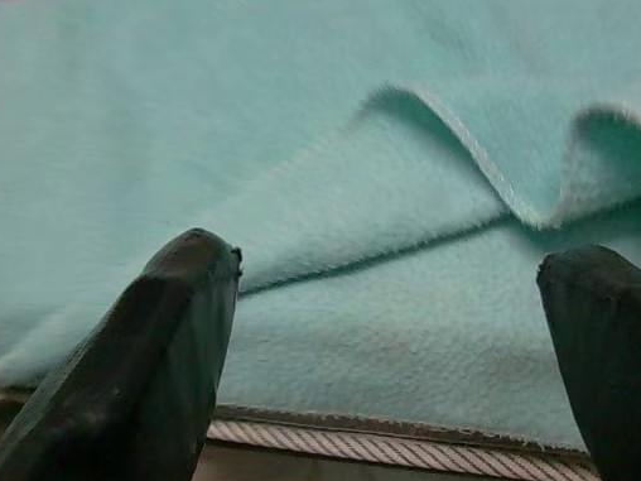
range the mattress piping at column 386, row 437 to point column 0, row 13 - 12 in
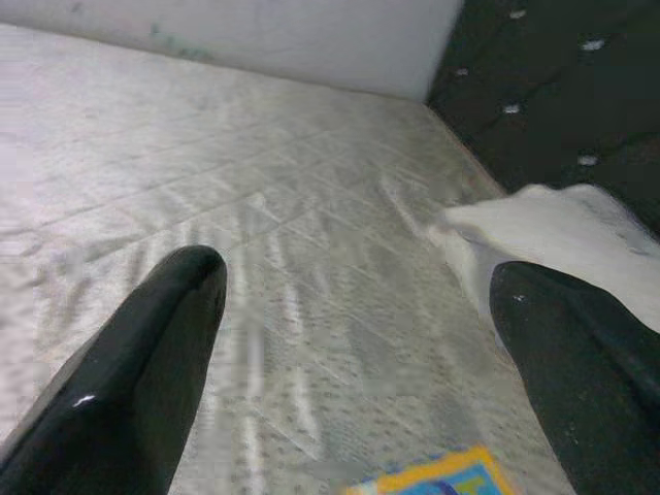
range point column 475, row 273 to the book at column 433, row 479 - 13 in
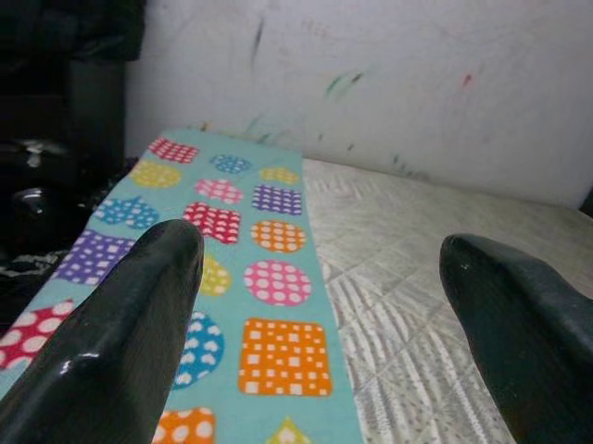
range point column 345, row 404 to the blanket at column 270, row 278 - 11 in
